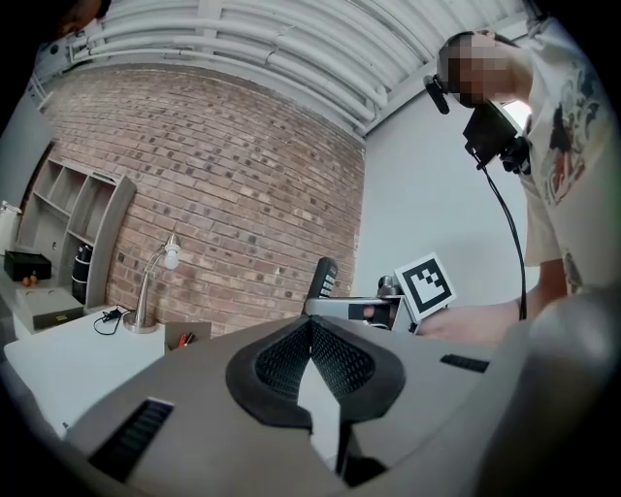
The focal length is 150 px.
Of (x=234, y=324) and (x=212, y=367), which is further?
(x=234, y=324)

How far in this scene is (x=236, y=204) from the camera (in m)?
0.690

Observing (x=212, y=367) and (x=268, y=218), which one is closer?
(x=212, y=367)

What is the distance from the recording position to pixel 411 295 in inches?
5.57

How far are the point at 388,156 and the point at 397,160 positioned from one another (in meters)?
0.120

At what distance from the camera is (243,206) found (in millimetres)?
705

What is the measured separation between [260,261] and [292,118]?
3.616 feet

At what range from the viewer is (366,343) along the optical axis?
0.068 m

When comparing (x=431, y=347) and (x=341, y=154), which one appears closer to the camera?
(x=431, y=347)

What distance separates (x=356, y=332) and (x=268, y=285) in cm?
70.3

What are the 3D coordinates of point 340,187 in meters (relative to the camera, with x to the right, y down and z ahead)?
(0.218, -0.447, 1.044)

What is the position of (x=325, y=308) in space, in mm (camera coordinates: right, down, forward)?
(18, 76, 173)

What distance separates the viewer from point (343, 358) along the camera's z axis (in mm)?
71

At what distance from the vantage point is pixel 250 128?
76.1 centimetres

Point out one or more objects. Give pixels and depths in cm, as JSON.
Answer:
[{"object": "remote", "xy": [324, 279], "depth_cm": 21.0}]

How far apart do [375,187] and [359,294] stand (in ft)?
2.734

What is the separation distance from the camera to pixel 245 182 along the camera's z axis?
28.49 inches

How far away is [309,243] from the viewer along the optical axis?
863 mm
